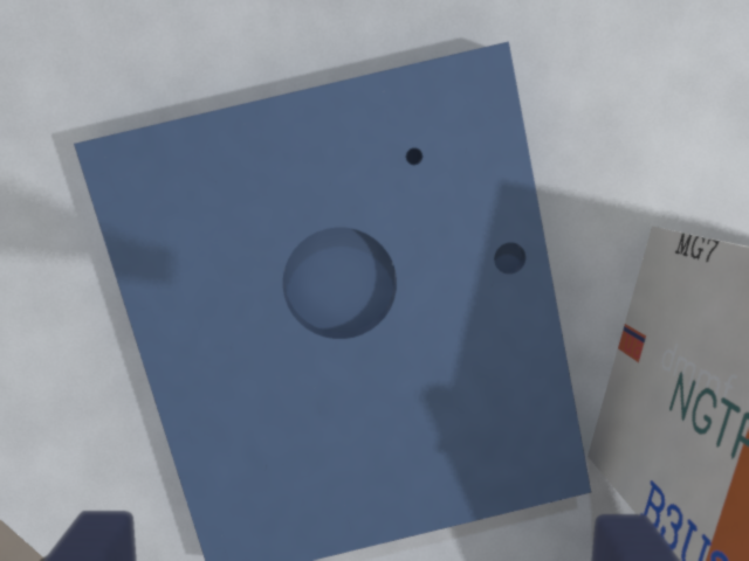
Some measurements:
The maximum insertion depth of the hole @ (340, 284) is 1 cm.
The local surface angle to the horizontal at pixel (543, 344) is 0°.
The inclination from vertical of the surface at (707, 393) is 0°.
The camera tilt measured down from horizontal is 79°.
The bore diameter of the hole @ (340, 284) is 4 cm.
